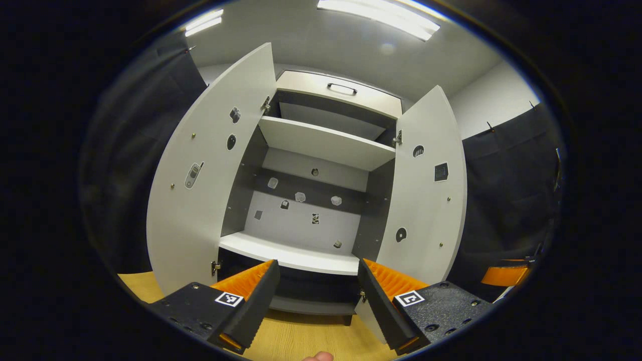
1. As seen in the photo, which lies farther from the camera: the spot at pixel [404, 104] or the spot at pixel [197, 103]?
spot at pixel [404, 104]
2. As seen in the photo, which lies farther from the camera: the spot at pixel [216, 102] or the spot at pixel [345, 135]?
spot at pixel [345, 135]
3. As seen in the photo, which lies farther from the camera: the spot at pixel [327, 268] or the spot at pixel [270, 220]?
spot at pixel [270, 220]
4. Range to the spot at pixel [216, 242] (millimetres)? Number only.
355
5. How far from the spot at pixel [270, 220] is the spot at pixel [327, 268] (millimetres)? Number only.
392
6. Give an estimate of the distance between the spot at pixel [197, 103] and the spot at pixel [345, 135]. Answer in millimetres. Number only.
379
